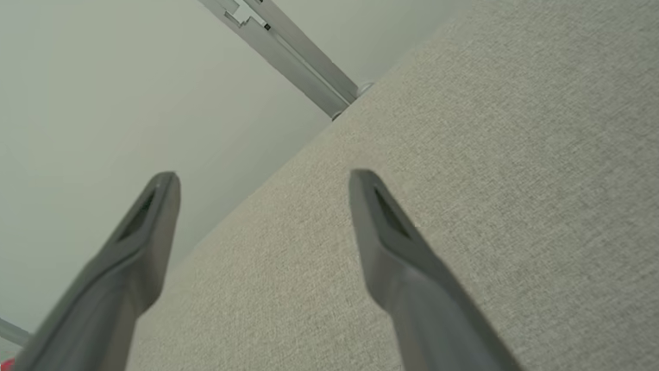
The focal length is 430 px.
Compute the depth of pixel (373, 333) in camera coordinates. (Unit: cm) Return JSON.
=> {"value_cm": 26.0}
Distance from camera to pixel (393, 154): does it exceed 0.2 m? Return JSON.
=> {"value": true}
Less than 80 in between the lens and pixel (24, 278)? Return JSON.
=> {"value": true}
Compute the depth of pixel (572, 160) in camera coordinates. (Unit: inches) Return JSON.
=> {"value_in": 9.5}
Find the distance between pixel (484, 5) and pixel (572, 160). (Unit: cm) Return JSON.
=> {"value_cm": 22.1}
